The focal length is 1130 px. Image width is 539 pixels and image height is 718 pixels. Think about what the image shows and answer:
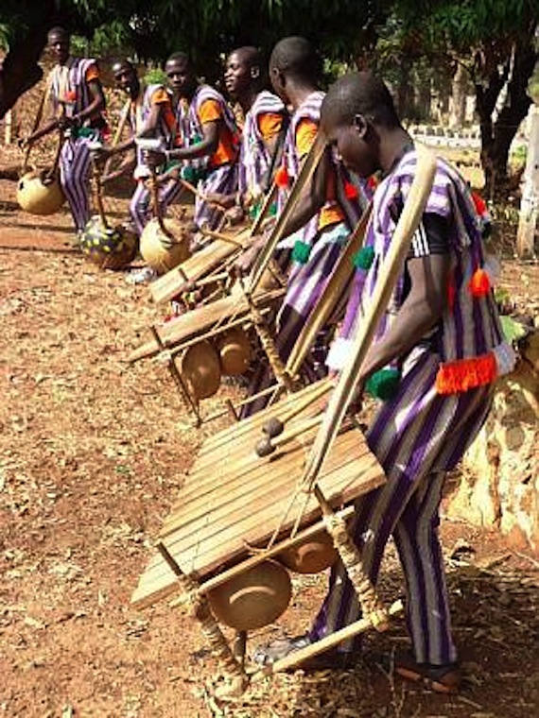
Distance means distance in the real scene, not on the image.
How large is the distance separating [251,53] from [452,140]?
21222 millimetres

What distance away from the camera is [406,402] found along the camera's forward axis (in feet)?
9.97

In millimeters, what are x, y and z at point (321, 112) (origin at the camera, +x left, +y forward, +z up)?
(-146, 3203, 697)

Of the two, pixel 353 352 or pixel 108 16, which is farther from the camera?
pixel 108 16

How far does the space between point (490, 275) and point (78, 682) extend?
1755 millimetres

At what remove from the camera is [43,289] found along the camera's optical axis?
26.7 feet

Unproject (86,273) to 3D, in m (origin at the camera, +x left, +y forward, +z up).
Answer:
(1.44, 8.91, 0.67)

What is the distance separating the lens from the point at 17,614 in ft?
12.7

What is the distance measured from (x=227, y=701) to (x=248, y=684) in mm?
610

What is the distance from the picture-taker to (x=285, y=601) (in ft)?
8.96

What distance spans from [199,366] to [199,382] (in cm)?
6

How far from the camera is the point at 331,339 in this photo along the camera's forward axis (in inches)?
191

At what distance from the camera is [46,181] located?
9.13 metres

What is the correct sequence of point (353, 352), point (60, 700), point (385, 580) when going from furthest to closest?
point (385, 580)
point (60, 700)
point (353, 352)

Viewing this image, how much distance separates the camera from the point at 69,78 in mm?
9359

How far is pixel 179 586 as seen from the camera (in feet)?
8.50

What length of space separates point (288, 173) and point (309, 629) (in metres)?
1.90

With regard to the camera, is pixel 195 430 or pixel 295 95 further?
pixel 195 430

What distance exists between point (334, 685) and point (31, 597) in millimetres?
1198

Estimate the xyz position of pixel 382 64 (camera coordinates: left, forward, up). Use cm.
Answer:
(-170, 1708, 444)

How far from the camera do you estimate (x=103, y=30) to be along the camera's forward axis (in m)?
11.2

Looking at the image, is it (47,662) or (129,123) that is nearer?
(47,662)

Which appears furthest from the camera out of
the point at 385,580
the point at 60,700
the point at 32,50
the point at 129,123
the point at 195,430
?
the point at 32,50
